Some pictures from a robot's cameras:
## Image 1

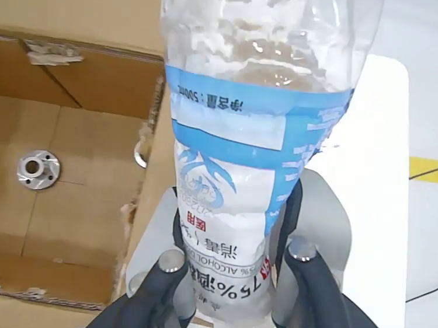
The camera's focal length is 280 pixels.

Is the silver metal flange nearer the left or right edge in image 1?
left
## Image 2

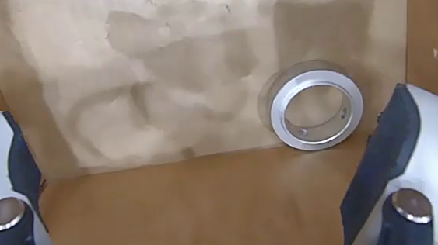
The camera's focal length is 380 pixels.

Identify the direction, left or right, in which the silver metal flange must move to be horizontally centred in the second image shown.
left
